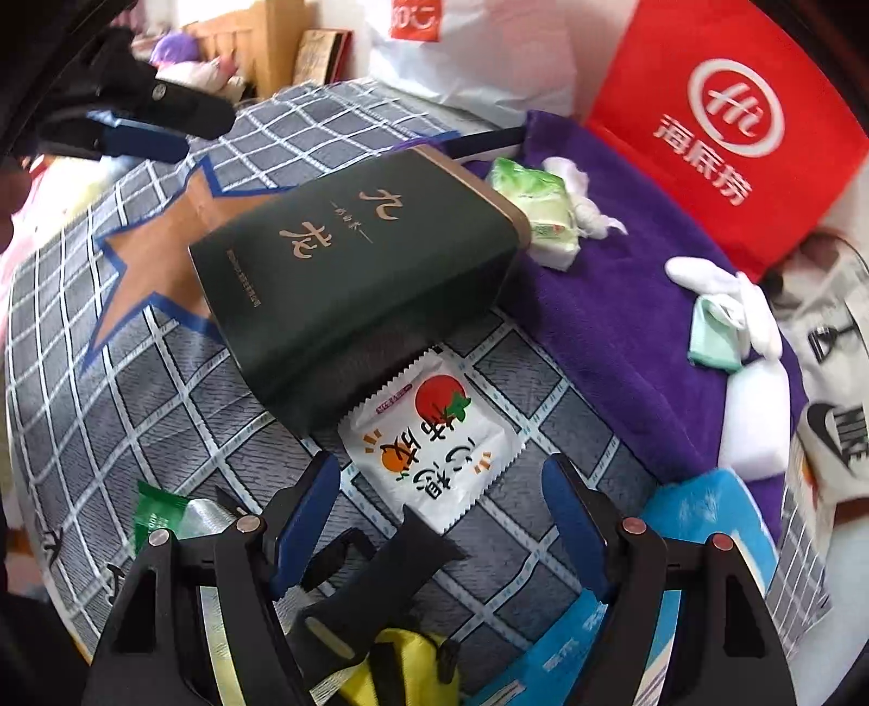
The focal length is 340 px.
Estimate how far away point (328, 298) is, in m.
0.093
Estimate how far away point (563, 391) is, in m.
0.163
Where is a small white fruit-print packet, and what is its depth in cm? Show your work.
Pixel: (429, 445)
Edges: (378, 391), (479, 496)
Span in pixels = √((479 − 378)² + (496 − 391)²) = 146 px
Physical span ≈ 6.1 cm
Depth = focal length × physical span ÷ span in pixels = 340 × 6.1 ÷ 146 = 14.2 cm
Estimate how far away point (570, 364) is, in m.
0.155
